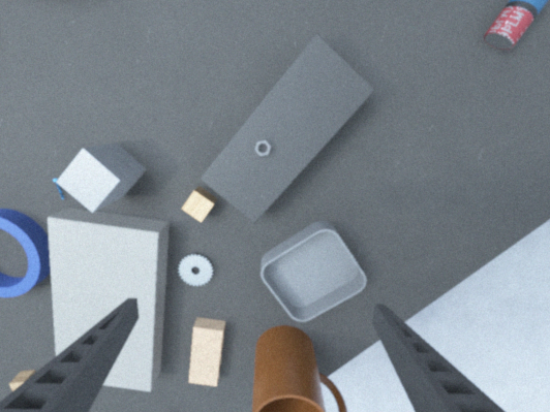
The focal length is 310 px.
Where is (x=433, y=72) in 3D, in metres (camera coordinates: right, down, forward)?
(0.153, -0.129, 0.310)

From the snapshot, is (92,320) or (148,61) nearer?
(148,61)

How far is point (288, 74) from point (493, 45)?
0.647 ft

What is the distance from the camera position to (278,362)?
1.069 feet

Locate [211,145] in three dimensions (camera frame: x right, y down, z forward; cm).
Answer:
(-6.8, -6.4, 32.3)

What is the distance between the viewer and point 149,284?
325 mm

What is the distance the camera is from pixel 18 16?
28.6 centimetres

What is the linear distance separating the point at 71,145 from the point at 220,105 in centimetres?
16.7

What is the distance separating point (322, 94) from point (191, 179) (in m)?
0.16

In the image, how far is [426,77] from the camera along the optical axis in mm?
311

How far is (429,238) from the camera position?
1.170ft

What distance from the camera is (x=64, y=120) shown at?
313 millimetres

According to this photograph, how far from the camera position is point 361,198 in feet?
1.12

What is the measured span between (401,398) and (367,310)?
1.043 ft

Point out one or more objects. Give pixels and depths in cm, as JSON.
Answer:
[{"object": "block", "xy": [100, 176], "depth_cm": 26.6}, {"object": "cube", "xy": [200, 203], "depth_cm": 31.5}, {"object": "box", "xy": [287, 129], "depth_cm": 28.1}, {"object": "gear", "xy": [193, 275], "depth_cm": 35.5}, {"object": "nut", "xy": [266, 152], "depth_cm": 28.0}, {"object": "tray", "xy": [311, 272], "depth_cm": 36.2}]

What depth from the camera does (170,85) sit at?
0.31 meters
